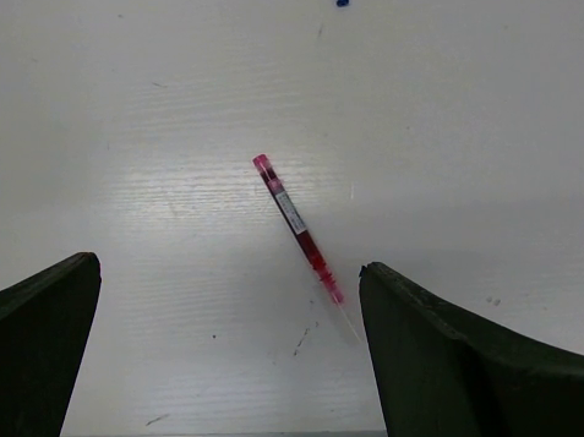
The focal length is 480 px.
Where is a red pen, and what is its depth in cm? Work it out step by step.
Position in the image: (261, 160)
Endpoints: (258, 156), (341, 305)
Size in the image = sqrt((341 - 258)**2 + (305 - 156)**2) = 171 px
Actual size ~ 11.4 cm
Depth = focal length * actual size / size in the image = 480 * 11.4 / 171 = 32.0 cm
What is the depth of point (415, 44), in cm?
31.7
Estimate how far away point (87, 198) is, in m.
0.34
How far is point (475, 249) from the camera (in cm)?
31.2
